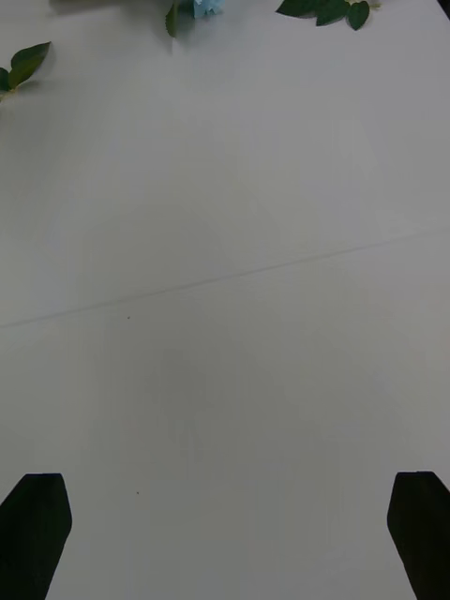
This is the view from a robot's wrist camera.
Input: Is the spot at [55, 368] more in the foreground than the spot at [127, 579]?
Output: no
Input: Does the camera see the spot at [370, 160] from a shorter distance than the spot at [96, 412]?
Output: no
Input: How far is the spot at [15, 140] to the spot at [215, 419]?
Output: Between the spot at [15, 140] and the spot at [215, 419], the distance is 0.421 meters.
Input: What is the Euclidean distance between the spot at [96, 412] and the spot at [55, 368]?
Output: The straight-line distance between the spot at [96, 412] and the spot at [55, 368] is 0.060 meters.
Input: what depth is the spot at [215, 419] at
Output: The depth of the spot at [215, 419] is 0.335 meters.
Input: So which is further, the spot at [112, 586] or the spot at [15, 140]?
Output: Of the spot at [112, 586] and the spot at [15, 140], the one farther from the camera is the spot at [15, 140].
